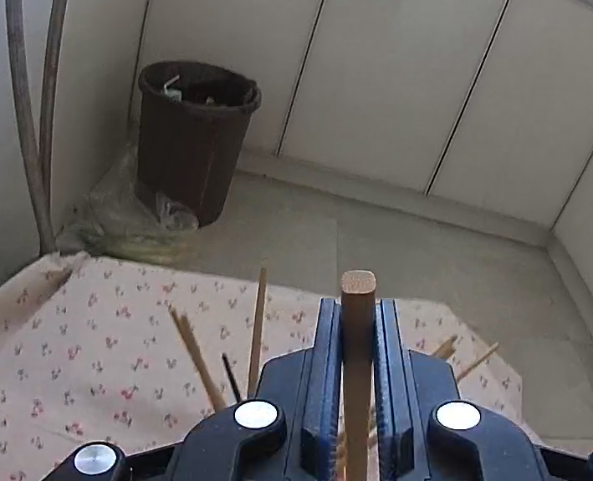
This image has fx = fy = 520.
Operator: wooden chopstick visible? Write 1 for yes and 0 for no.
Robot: 1
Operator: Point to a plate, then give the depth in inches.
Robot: The camera can't see the plate from here.
